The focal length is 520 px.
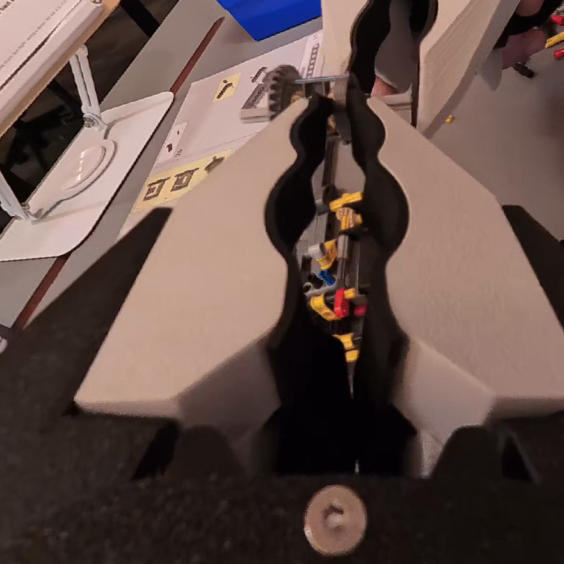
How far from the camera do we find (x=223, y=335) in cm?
7.7

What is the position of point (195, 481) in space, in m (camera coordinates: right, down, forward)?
(-0.008, 0.019, 0.060)

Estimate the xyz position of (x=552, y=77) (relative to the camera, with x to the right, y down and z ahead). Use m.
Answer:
(0.170, -0.127, 0.285)

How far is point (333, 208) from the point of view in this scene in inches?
12.92

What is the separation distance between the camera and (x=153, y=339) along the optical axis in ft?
0.257

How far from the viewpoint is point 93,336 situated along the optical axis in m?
0.079

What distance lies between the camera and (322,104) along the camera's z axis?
0.125 meters

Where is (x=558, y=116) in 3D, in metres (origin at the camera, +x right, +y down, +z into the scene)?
(0.161, -0.095, 0.270)

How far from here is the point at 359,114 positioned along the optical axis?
0.393 ft

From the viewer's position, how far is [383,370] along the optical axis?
8.2 cm

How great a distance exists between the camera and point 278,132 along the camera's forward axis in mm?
115

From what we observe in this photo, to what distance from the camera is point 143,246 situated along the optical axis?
9.2cm
